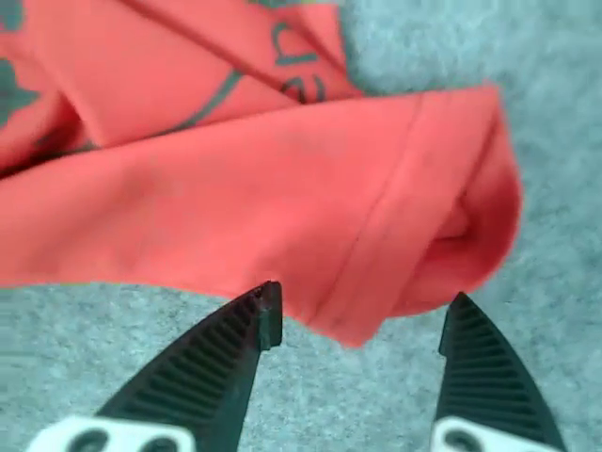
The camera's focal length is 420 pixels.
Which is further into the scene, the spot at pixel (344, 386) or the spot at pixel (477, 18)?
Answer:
the spot at pixel (344, 386)
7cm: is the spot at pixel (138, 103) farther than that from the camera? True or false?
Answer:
true
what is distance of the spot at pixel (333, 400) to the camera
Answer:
17.0cm
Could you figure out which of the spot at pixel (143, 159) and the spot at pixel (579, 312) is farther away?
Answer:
the spot at pixel (579, 312)
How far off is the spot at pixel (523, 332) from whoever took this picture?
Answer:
16.1cm
